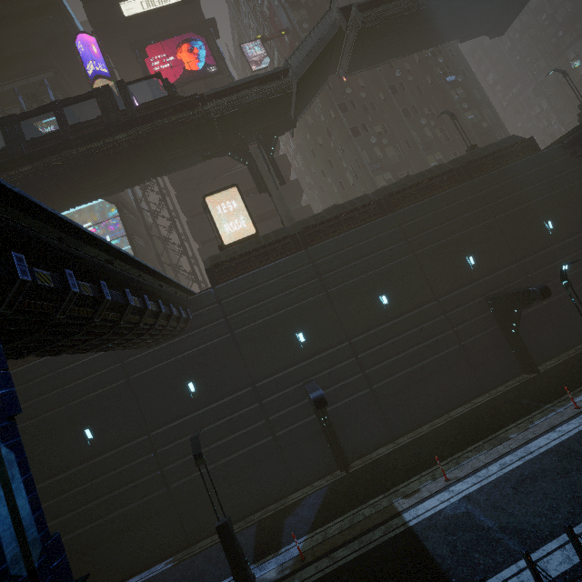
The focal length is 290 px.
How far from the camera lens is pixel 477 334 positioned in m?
17.5

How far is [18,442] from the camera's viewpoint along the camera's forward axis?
3.97m

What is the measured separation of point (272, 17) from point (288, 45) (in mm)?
4846

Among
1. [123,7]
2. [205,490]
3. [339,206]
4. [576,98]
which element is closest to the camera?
[205,490]

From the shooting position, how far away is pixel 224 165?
98.9ft

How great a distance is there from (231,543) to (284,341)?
896cm

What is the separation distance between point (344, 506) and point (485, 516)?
5.58 meters

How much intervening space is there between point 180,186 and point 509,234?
93.4ft

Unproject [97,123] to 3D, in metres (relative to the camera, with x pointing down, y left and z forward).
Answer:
(-10.75, 12.38, 18.64)

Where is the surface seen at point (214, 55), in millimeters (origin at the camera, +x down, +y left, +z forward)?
(-26406, 8599, 32562)

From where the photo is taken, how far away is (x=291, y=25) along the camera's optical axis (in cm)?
3158

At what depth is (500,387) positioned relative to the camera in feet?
54.9

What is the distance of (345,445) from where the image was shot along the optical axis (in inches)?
632

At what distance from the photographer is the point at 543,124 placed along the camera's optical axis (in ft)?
183

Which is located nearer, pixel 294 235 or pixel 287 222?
pixel 294 235

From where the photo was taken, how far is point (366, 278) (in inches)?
685

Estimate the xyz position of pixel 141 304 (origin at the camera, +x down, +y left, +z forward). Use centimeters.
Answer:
(46, 524, 1019)

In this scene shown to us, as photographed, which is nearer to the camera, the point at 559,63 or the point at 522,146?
the point at 522,146

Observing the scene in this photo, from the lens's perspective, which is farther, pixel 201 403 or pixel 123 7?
pixel 123 7

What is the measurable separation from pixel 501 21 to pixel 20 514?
42.5 m

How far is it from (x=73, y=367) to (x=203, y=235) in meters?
16.1

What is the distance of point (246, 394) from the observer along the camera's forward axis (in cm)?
1596

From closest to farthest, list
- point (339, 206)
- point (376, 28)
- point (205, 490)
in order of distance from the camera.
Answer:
1. point (205, 490)
2. point (339, 206)
3. point (376, 28)
